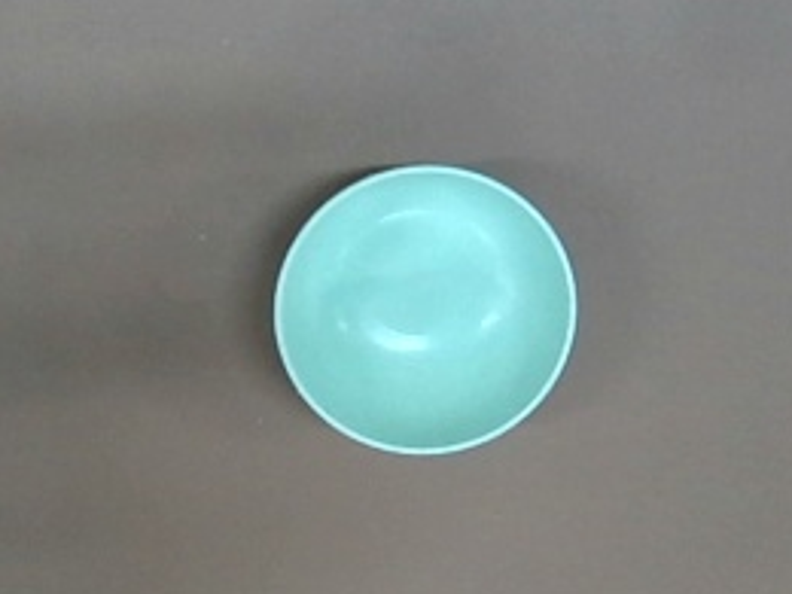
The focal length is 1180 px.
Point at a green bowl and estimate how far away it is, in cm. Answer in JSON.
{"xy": [427, 297], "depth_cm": 56.6}
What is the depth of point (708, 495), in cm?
60.2
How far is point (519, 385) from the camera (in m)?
0.549
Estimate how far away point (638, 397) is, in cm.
59.1
